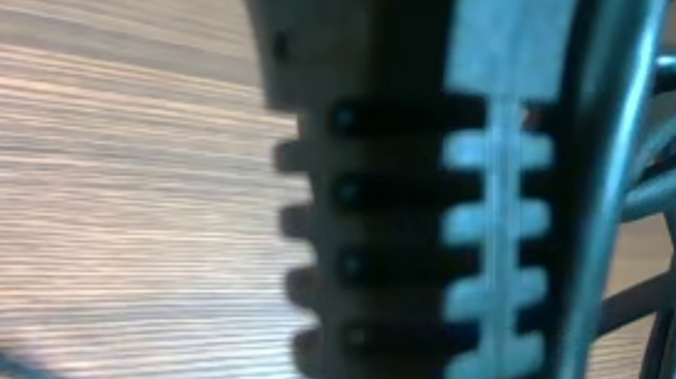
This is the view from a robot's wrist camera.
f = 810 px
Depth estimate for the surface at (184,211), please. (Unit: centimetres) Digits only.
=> 33.8
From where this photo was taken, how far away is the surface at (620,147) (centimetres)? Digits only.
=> 6.2
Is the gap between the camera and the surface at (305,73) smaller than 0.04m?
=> no
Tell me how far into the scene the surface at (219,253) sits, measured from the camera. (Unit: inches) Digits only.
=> 13.6
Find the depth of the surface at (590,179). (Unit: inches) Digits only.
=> 2.4
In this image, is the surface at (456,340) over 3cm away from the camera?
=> yes
